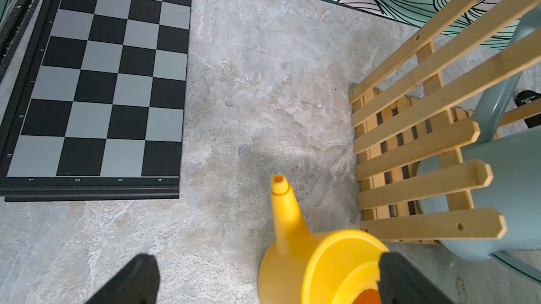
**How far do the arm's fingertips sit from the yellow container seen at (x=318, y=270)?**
12.9 centimeters

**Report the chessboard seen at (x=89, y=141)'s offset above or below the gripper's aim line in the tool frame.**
4.1 centimeters down

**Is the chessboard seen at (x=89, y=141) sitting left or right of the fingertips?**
Left

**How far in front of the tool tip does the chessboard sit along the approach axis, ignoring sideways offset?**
15.2 centimeters

